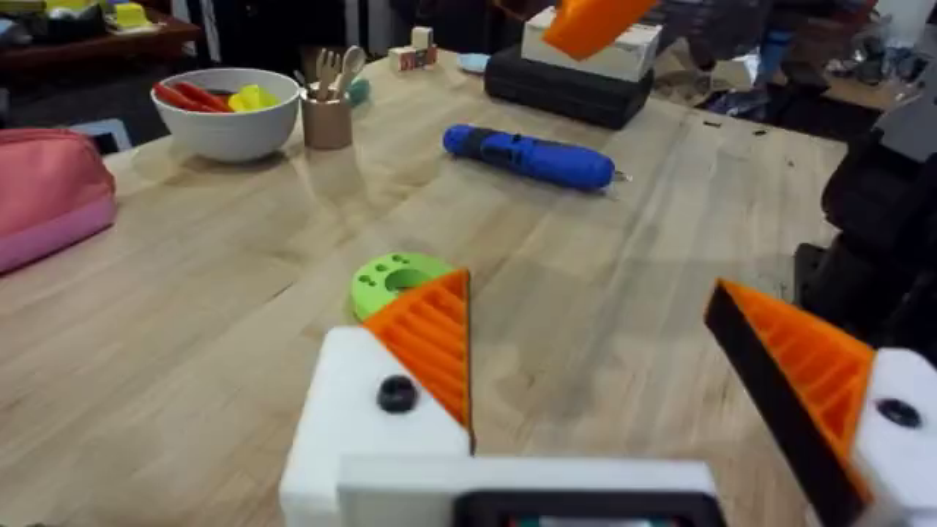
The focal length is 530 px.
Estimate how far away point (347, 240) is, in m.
0.497
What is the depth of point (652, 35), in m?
0.808
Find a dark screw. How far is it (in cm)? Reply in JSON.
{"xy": [398, 388], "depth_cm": 13.2}
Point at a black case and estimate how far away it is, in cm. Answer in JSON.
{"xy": [596, 100], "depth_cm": 76.8}
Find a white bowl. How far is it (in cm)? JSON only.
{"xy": [232, 138], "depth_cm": 55.3}
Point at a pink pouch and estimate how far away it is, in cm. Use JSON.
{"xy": [56, 180], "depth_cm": 43.8}
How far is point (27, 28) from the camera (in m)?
1.203
